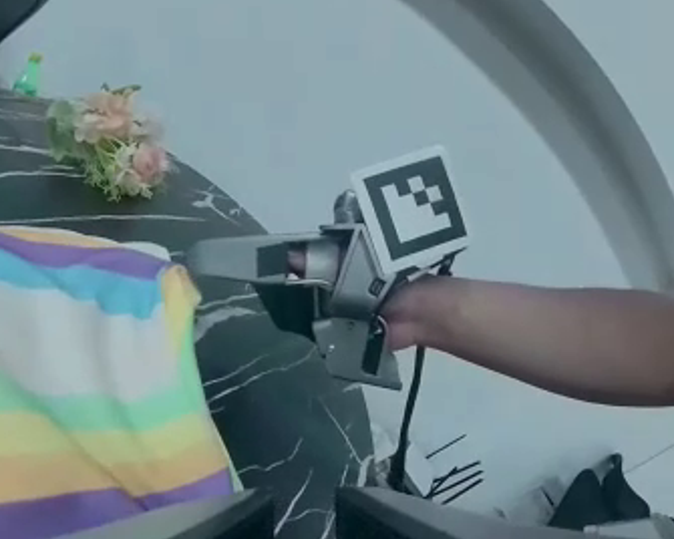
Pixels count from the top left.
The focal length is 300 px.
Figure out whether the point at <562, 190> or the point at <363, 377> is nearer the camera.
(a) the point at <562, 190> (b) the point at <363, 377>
(b) the point at <363, 377>

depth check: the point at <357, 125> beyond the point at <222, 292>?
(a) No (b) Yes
(b) Yes

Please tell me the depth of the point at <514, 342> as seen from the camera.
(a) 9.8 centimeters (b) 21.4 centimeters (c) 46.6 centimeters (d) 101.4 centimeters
(b) 21.4 centimeters

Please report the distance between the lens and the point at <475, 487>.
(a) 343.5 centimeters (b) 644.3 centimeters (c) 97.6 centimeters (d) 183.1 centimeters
(c) 97.6 centimeters

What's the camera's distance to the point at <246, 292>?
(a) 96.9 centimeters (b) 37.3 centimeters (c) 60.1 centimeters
(b) 37.3 centimeters

